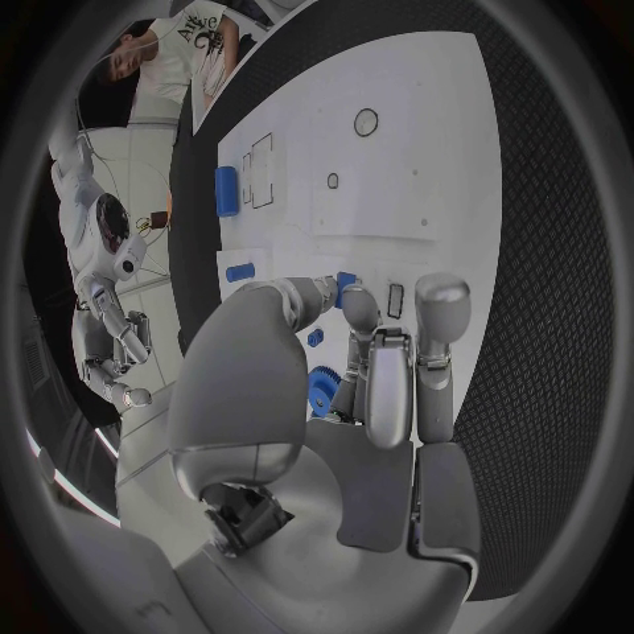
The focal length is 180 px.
Say the depth of pixel (x=315, y=378). Give it in inches.
7.8 inches

Let me check the distance from pixel (x=348, y=167) to pixel (x=315, y=378). Give it in inches.
6.8 inches

How do pixel (x=410, y=268) and pixel (x=186, y=245) compare, which is closer to the camera?
pixel (x=410, y=268)

Give me the depth of pixel (x=419, y=151). Give it in inches.
3.7 inches

